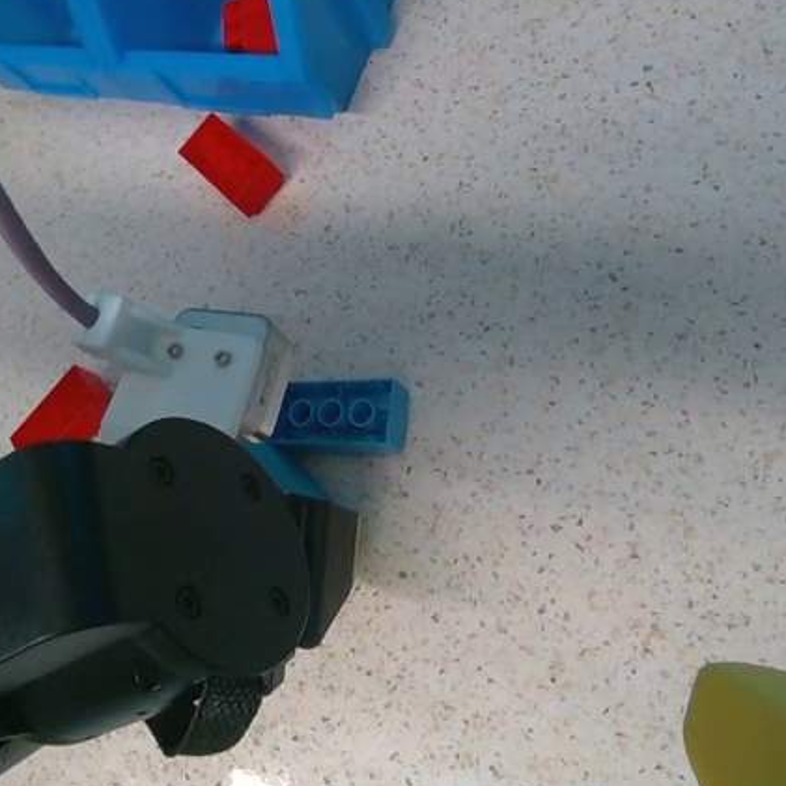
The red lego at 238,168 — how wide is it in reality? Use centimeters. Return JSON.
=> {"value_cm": 3.0}
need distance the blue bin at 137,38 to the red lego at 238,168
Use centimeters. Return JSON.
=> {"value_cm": 11.1}
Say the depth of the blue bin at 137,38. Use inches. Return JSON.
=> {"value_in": 17.2}
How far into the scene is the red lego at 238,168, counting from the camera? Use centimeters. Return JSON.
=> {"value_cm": 41.3}
